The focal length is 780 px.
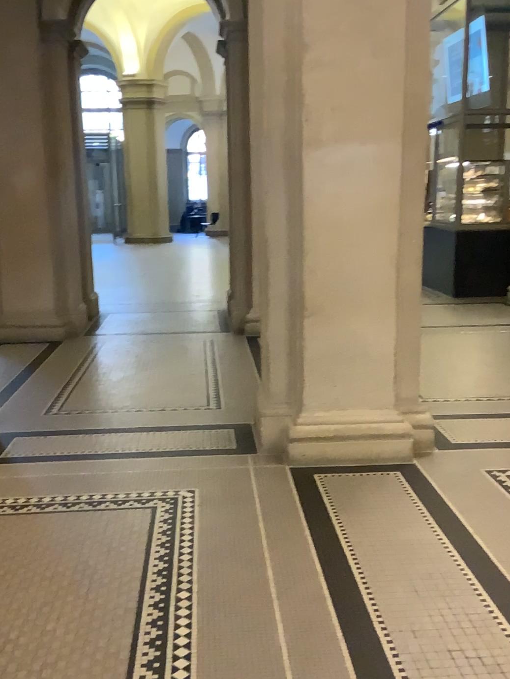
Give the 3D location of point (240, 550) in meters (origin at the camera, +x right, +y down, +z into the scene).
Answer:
(-0.06, 0.89, 3.31)

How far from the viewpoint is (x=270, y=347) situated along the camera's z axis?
15.4 ft

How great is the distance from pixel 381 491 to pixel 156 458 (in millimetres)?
1298

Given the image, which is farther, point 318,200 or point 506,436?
point 506,436

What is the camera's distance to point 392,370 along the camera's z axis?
444cm

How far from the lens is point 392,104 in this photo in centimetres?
412

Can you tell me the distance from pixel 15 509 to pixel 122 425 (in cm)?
119

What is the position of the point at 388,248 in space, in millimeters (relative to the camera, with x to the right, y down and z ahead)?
(725, -496, 4252)

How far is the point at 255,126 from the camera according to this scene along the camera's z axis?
4.43m

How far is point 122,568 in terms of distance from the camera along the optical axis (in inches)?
124

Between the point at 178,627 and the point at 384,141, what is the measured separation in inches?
105

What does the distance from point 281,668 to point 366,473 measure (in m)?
1.82

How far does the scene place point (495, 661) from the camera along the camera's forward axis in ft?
8.25

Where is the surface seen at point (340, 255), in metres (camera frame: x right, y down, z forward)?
(0.47, -0.46, 4.26)

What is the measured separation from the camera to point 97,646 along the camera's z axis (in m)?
2.62

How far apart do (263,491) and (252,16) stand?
257cm

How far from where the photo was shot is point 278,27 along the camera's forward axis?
418cm

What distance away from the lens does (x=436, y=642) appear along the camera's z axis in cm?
262

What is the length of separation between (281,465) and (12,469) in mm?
1484
